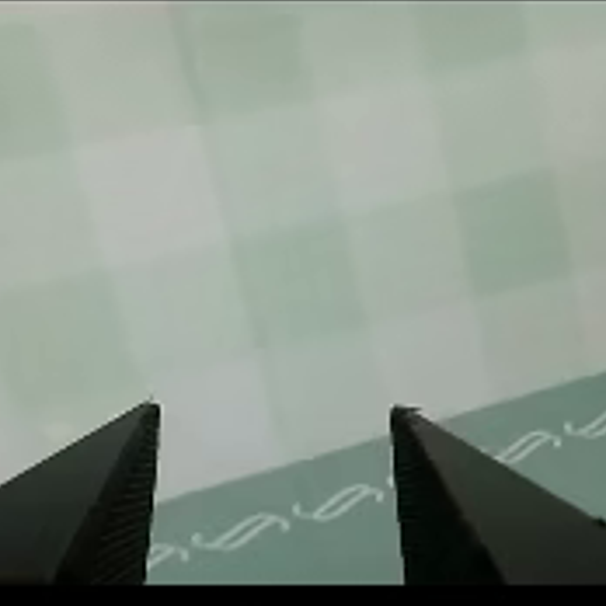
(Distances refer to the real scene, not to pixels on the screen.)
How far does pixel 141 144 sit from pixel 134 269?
0.127ft

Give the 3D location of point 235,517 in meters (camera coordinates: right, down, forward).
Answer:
(-0.023, 0.071, 0.277)

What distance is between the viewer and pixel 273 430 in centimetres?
27.8

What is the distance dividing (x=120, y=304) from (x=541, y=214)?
0.488 ft

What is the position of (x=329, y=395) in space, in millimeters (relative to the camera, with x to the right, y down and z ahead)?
(9, 31, 281)

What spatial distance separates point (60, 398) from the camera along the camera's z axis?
25.8 centimetres

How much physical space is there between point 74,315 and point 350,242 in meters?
0.092

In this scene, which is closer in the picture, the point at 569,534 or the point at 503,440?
the point at 569,534

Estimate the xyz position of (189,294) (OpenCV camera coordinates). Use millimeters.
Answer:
(-36, -3, 266)

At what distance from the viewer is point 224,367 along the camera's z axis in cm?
27.1

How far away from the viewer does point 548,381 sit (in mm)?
303

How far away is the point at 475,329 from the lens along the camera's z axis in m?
0.293

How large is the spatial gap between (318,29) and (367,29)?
0.017 m

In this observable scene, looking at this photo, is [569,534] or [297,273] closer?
[569,534]

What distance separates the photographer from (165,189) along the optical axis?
0.856 feet

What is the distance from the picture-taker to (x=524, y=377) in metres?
0.300

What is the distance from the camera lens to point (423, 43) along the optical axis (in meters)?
0.279

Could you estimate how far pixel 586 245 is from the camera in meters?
0.302

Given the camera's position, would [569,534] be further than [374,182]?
No

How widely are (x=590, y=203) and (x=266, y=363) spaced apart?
0.426 feet

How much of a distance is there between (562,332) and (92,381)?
165 millimetres
